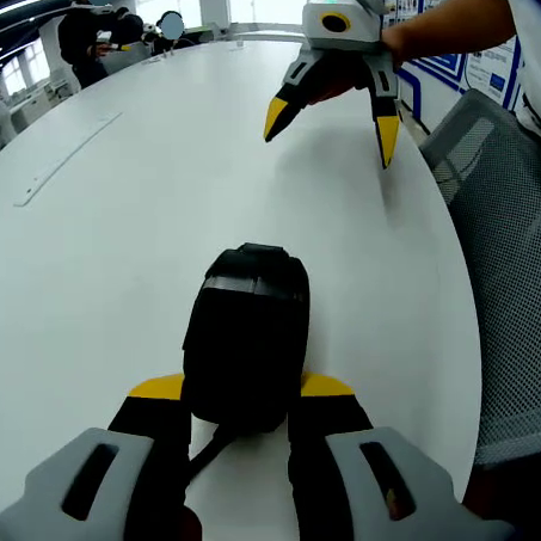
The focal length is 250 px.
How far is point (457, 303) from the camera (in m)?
0.167
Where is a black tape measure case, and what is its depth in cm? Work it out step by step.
Location: (249, 323)
Edge pixels: (187, 330), (305, 347)
Apparent size = √((305 − 187)² + (347 − 330)²) = 119 px
Actual size ≈ 3.9 cm
Depth = focal length × actual size / apparent size = 250 × 3.9 / 119 = 8.2 cm
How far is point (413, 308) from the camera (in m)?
0.169
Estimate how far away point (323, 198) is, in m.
0.240
